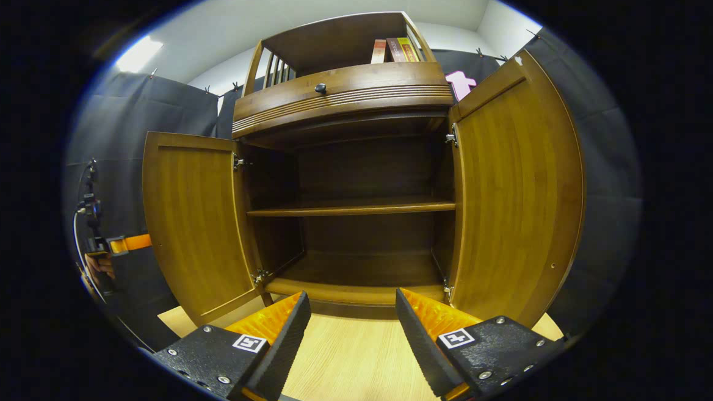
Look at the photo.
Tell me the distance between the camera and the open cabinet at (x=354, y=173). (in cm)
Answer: 80.9
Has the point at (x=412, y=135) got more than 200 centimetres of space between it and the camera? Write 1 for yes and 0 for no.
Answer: 0
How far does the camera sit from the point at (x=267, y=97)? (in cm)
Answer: 42.2
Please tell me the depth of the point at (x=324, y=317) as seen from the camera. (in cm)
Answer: 50.3
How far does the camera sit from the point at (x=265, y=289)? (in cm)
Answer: 52.6
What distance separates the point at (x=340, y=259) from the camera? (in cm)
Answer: 80.4
